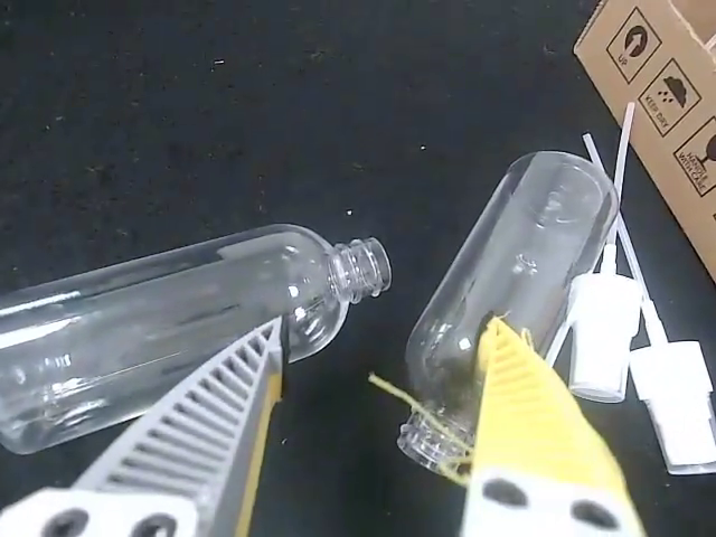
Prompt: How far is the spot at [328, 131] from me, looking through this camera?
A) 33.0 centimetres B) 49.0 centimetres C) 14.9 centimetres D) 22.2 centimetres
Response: D

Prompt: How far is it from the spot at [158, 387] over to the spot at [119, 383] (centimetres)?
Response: 1.0 centimetres

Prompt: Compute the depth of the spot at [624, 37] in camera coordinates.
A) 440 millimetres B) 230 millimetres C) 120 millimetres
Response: B

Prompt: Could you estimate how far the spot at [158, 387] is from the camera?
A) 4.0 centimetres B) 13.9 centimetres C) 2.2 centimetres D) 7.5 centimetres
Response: B

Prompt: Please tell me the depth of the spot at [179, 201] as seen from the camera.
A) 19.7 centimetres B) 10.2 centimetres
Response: A

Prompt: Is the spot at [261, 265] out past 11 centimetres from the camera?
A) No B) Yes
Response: B

